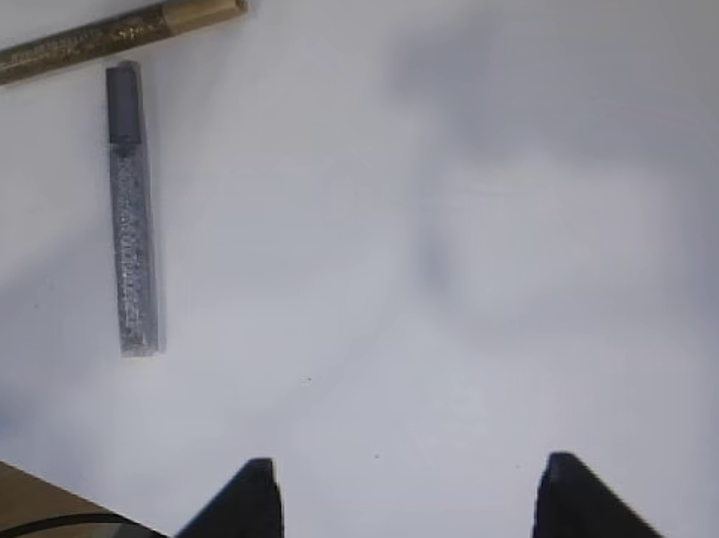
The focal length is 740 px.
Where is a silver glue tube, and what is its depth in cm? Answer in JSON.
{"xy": [125, 117], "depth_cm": 33.3}
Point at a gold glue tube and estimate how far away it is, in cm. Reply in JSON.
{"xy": [131, 30], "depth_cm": 32.6}
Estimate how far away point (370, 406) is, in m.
0.340
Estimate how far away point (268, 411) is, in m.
0.350
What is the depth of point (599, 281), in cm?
31.3
